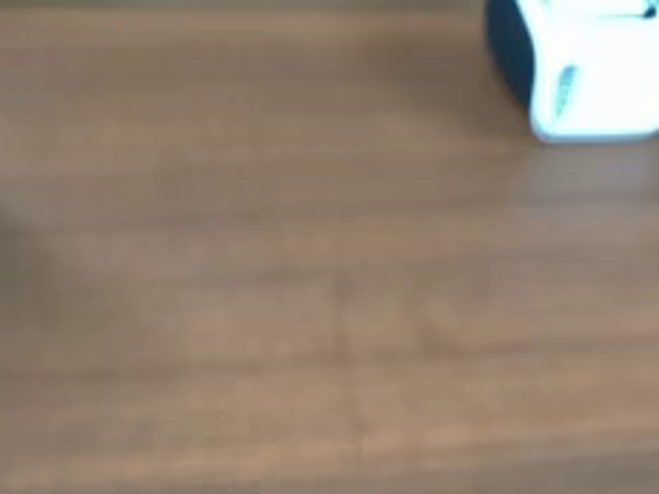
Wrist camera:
distance the surface at (x=132, y=64) to the surface at (x=483, y=272) (inches)	9.9
the surface at (x=626, y=198) vs the surface at (x=423, y=375) nearer	surface at (x=423, y=375)
the surface at (x=392, y=455) camera distance (inches)	13.0
camera-nearest of the surface at (x=132, y=64) and the surface at (x=483, y=272)	surface at (x=483, y=272)
